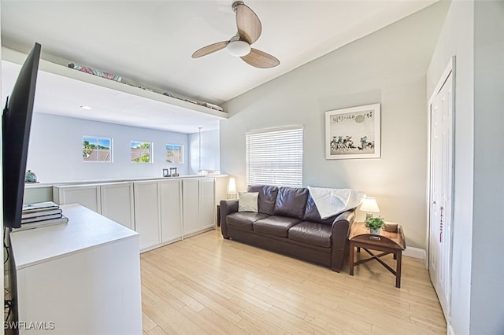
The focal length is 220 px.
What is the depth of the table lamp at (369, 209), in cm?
303.2
